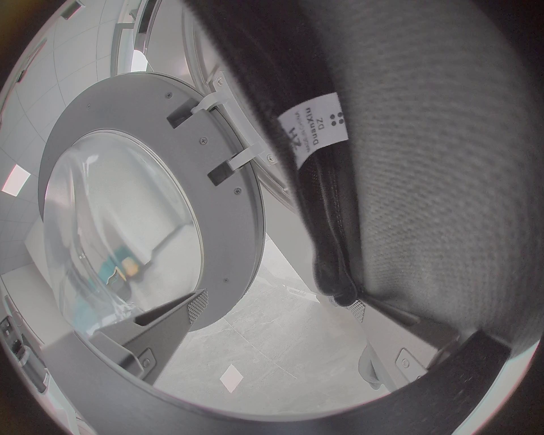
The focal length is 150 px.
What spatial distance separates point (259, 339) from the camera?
0.37 m

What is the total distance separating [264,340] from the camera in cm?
36.4

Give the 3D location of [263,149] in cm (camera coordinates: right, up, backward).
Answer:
(-1.1, 8.2, -16.9)

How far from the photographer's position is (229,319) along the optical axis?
492 millimetres

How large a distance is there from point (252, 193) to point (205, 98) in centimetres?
12.1

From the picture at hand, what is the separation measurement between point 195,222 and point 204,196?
33mm

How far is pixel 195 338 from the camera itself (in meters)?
0.47

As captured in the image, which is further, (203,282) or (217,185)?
(203,282)

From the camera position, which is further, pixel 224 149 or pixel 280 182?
pixel 280 182

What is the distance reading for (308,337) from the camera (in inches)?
12.39

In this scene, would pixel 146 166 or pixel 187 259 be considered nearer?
pixel 146 166

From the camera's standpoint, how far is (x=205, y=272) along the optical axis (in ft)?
0.59

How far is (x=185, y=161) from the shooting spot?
132 mm

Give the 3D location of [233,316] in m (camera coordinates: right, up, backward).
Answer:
(-0.154, -0.387, -0.494)

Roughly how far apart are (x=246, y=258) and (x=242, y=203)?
0.07m

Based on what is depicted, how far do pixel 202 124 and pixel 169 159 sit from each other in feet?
0.16

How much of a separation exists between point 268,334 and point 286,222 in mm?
380

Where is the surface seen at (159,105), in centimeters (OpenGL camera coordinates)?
(-11.7, 11.6, -10.5)

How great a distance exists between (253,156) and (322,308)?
420 mm

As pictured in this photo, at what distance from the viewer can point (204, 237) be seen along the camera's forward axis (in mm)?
164

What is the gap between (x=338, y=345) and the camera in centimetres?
26.3
